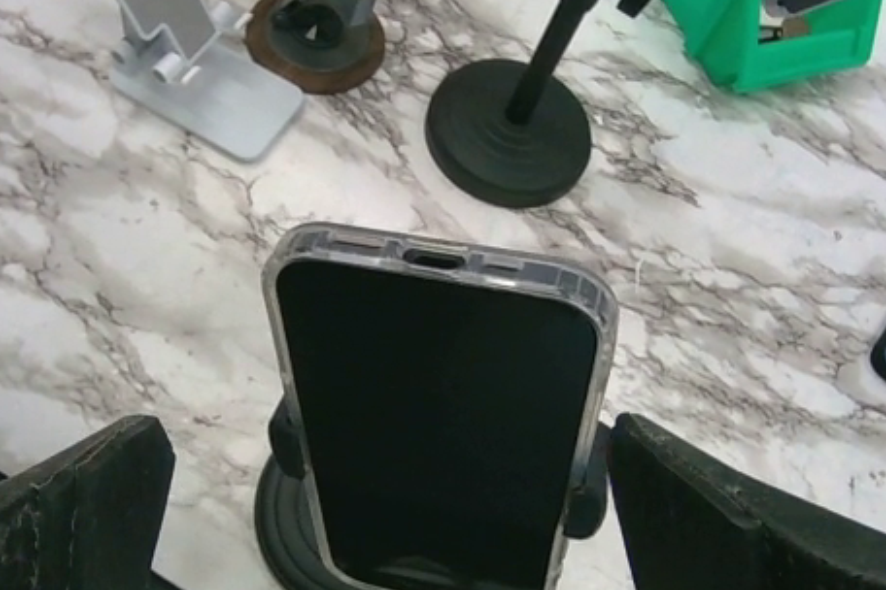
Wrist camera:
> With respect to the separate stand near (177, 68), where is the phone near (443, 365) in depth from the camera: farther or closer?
Closer
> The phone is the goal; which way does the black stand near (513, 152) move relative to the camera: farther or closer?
Closer
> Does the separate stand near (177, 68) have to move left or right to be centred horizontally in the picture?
Right
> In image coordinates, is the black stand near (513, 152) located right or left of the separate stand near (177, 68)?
Right
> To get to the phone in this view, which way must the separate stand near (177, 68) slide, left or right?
Right
